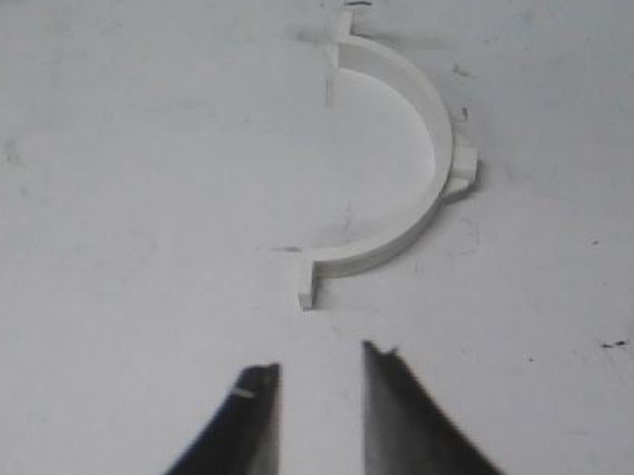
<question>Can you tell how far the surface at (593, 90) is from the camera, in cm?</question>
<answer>Depth: 37 centimetres.</answer>
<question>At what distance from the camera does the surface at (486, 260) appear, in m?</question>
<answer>Its depth is about 0.34 metres.</answer>
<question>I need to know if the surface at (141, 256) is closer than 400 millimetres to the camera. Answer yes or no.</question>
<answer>yes</answer>
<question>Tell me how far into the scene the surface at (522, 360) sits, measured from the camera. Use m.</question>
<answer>About 0.32 metres from the camera.</answer>
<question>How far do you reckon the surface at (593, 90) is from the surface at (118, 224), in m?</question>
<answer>About 0.24 metres, straight-line.</answer>
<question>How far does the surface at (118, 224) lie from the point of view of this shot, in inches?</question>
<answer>The surface at (118, 224) sits about 14 inches away.</answer>
